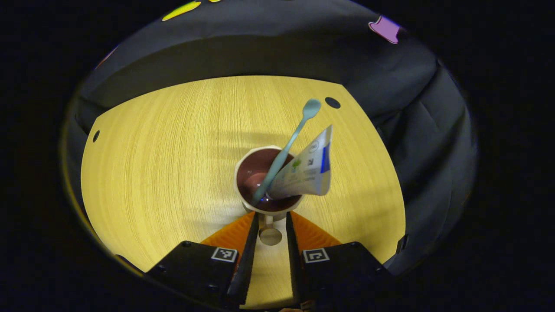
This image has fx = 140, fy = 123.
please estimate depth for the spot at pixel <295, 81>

~37.5 centimetres

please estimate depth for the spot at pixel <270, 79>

~35.8 centimetres

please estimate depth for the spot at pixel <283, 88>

~34.7 centimetres

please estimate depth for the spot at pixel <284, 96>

~33.1 centimetres

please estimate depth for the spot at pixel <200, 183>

~21.0 centimetres

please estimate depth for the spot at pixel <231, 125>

~26.6 centimetres

